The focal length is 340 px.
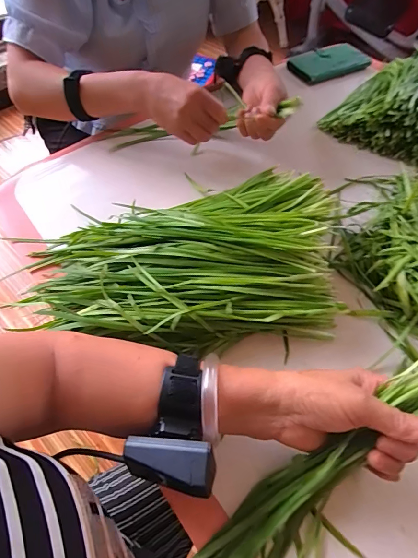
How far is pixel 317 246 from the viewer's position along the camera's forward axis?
0.366 metres

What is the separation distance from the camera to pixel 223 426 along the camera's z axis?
0.285 m

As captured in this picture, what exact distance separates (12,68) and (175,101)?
0.271m

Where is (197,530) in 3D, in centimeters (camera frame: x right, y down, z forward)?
(-1.1, 20.7, 29.2)

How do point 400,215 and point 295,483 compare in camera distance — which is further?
point 400,215

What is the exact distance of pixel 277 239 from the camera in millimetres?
371

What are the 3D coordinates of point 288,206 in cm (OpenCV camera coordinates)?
(9.2, -8.7, 41.1)

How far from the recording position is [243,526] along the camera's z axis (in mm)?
287

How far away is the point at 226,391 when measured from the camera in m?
0.281

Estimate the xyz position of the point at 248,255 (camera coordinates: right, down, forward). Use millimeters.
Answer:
(40, -25, 367)

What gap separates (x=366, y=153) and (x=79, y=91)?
0.460 meters

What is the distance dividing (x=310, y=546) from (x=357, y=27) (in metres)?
2.814

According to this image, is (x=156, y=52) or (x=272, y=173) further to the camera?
(x=156, y=52)

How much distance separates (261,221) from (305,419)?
0.205 metres

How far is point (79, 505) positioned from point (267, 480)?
15.8 cm

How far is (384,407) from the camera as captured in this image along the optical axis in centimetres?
26.6

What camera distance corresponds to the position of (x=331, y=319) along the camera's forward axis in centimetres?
39.5

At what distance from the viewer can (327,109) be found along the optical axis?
642 millimetres

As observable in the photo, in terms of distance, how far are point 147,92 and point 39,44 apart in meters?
0.204

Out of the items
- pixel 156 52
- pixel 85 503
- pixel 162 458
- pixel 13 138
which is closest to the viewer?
pixel 85 503

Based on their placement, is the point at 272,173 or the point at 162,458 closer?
the point at 162,458

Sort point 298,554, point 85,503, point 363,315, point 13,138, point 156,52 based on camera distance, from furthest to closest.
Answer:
point 13,138, point 156,52, point 363,315, point 298,554, point 85,503

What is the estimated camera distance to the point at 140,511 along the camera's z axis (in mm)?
442
